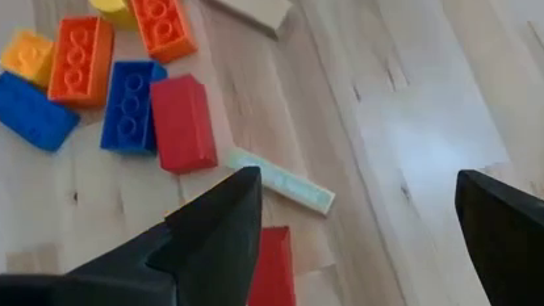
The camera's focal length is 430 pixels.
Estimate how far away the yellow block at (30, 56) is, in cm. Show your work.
Real span ≈ 3.3 cm
Endpoints: (21, 77), (41, 36)
Span in the image = sqrt((41 - 21)^2 + (77 - 36)^2) = 46 px
Distance = focal length * real span / span in the image = 430 * 3.3 / 46 = 30.8 cm
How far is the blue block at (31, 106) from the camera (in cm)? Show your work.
Real span ≈ 3.2 cm
Endpoints: (15, 131), (41, 92)
Span in the image = sqrt((41 - 15)^2 + (131 - 92)^2) = 47 px
Distance = focal length * real span / span in the image = 430 * 3.2 / 47 = 29.3 cm
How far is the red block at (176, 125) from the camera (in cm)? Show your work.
Real span ≈ 3.6 cm
Endpoints: (155, 129), (209, 119)
Span in the image = sqrt((209 - 155)^2 + (129 - 119)^2) = 55 px
Distance = focal length * real span / span in the image = 430 * 3.6 / 55 = 28.1 cm
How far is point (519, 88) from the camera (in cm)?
29.3
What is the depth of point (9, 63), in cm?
31.0
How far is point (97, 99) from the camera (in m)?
0.31
